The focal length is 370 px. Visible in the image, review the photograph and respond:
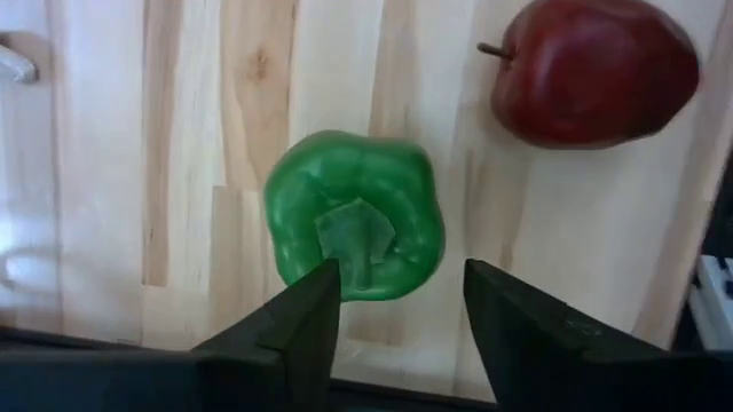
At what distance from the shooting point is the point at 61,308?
9.48 inches

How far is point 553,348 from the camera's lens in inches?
2.46

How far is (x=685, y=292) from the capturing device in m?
0.206

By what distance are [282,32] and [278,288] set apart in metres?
0.146

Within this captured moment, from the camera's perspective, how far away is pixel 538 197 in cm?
20.3

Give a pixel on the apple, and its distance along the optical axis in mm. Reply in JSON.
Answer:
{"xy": [592, 71], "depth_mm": 134}

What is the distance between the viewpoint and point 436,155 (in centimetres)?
20.3

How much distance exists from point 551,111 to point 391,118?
0.275 ft

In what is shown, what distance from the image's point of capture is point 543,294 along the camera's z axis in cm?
7.9

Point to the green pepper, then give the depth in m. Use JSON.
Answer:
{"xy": [353, 215], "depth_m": 0.136}

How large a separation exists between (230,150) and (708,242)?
0.884ft

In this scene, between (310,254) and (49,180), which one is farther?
(49,180)

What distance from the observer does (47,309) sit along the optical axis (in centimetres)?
24.2

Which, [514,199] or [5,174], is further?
[5,174]

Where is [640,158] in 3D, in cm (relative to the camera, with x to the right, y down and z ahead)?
(14.4, -2.7, 19.5)

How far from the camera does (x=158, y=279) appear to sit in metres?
0.232

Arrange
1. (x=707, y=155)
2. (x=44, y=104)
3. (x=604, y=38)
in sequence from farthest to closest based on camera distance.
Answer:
(x=44, y=104) > (x=707, y=155) > (x=604, y=38)

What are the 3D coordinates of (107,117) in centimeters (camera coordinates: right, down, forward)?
(-15.3, -5.4, 21.4)

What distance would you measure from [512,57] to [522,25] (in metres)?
0.013
